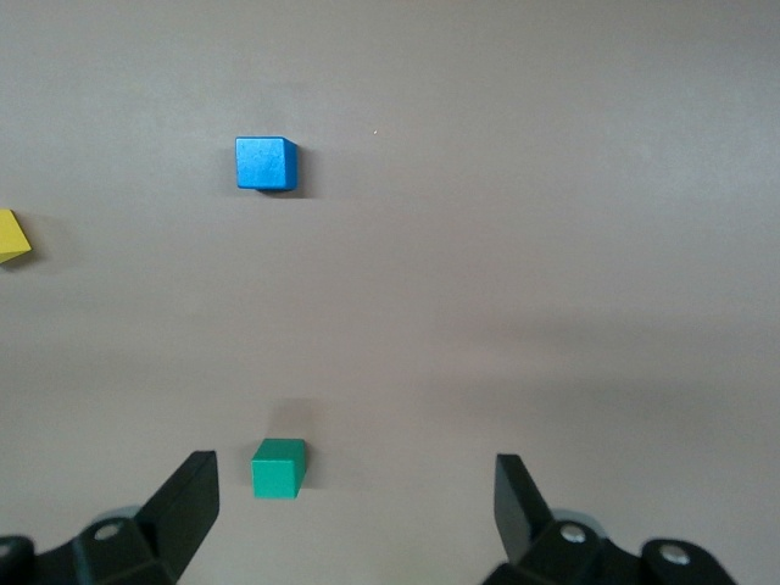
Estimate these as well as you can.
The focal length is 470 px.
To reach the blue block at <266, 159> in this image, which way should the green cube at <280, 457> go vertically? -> up
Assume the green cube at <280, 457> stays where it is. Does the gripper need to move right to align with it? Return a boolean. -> False
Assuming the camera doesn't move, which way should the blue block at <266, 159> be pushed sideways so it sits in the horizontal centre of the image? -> right
